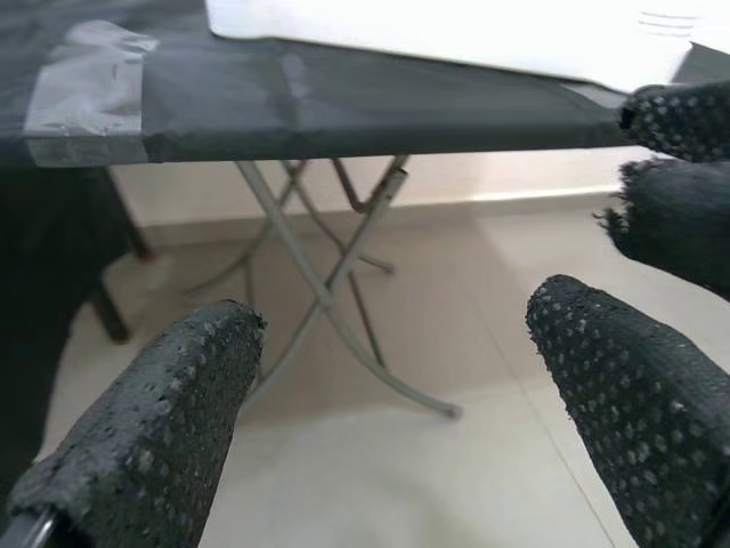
Question: Estimate the camera's range to pixel column 471, row 461. Give it in metres.
Answer: ~0.881 m

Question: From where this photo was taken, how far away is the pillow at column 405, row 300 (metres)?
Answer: This image doesn't seem to have a pillow in it.

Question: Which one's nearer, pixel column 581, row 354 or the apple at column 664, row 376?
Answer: No apple in view, so I can't say.

Question: Locate the metal crossed legs with one point.
Answer: column 332, row 285

